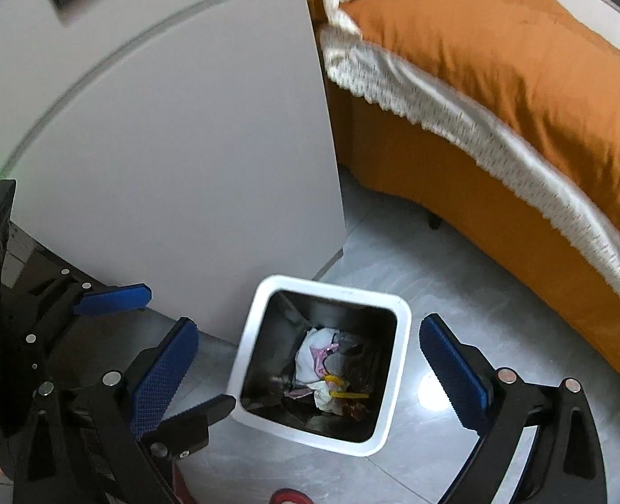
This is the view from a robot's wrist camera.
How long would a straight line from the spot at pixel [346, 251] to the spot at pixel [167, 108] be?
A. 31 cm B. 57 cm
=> B
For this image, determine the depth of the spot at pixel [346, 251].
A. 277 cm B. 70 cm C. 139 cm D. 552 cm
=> B
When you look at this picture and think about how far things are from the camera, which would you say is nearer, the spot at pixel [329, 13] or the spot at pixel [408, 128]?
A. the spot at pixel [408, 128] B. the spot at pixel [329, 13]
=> B
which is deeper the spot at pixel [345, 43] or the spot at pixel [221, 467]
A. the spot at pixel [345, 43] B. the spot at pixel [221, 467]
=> B
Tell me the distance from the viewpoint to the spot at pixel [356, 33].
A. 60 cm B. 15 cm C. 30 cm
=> C
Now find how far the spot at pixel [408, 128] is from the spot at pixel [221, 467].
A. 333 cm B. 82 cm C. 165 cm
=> B
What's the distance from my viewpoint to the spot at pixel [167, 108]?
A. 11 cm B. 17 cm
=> B
